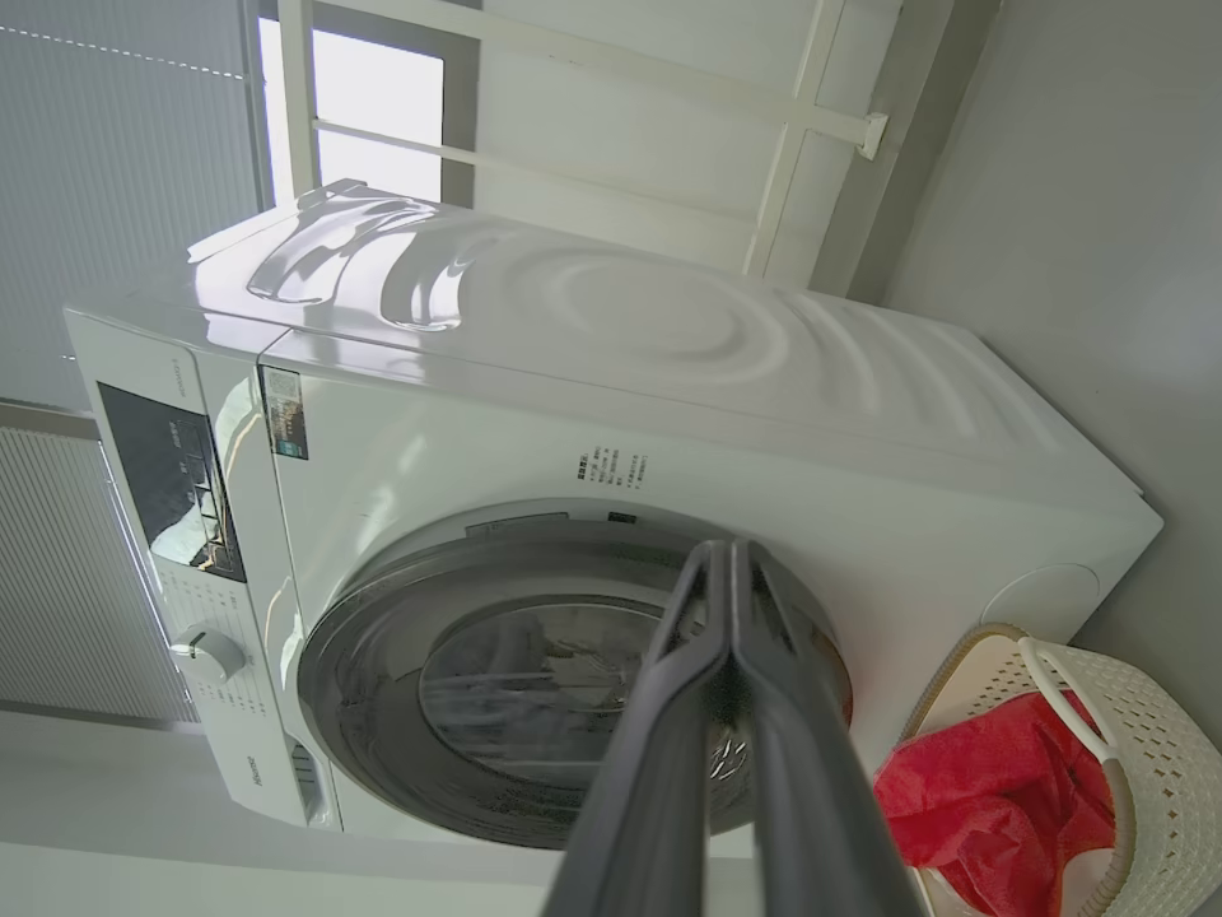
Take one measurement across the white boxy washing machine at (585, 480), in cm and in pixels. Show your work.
True size ≈ 83.2 cm
Endpoints: (150, 590), (1013, 373)
Size in the image = sqrt((1013 - 150)^2 + (590 - 373)^2) = 890 px
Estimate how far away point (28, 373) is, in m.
1.47
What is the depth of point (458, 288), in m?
0.54
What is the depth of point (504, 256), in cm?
62.8
